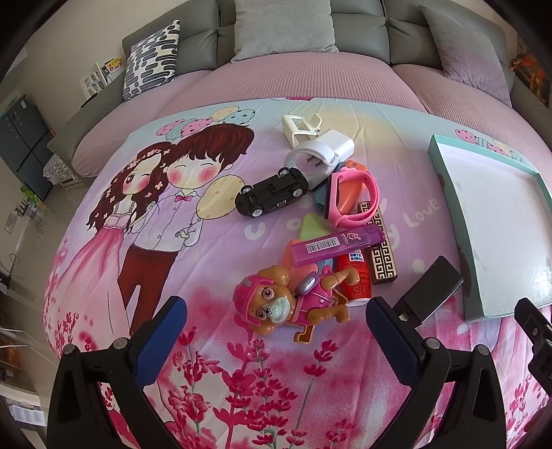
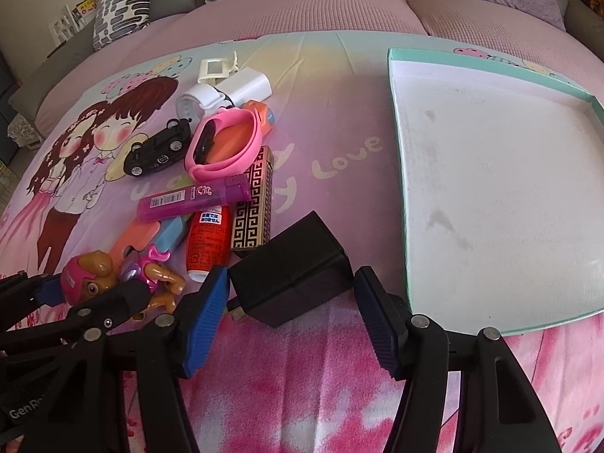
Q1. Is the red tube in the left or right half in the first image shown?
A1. Right.

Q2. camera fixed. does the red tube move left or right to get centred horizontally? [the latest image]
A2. Right.

